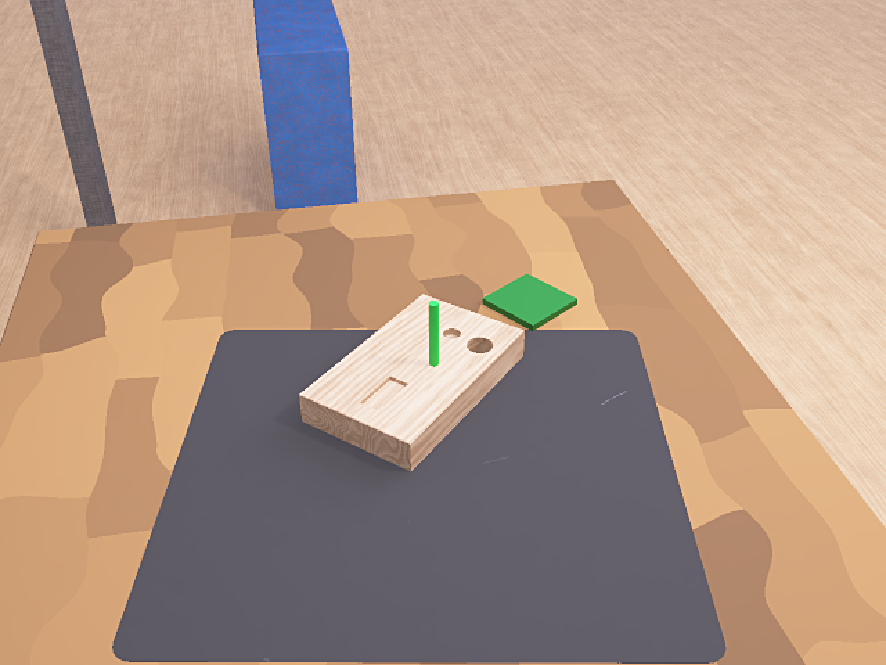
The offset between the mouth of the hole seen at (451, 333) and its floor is 0.006 m.
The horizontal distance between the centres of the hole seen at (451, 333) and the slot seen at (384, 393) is 0.080 m.
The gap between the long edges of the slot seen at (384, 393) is 0.015 m.
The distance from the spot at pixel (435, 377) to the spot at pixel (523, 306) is 0.131 m.
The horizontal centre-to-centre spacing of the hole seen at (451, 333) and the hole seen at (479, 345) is 0.024 m.
